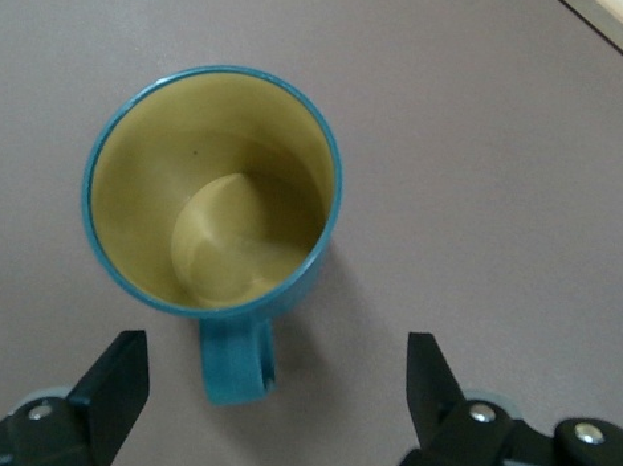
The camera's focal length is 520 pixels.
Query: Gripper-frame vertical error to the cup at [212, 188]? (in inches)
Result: up by 1.8
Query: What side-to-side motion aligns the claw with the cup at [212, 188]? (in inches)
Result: left by 1.5
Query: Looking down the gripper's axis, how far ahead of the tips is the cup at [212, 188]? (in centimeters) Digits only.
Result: 9.8
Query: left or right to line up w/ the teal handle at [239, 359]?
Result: left
